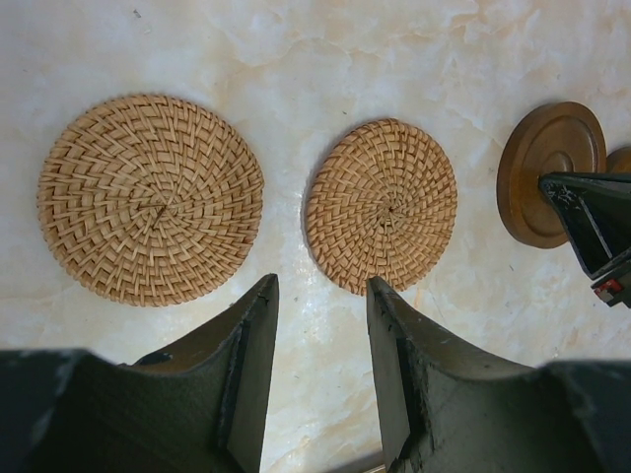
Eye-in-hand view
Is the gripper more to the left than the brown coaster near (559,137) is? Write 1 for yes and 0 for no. 1
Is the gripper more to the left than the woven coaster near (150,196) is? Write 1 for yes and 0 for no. 0
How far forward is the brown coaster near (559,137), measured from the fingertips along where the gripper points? Approx. 15.6cm
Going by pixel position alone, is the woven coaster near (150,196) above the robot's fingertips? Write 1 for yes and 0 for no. 1
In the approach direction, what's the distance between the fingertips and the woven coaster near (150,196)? Approx. 4.6cm
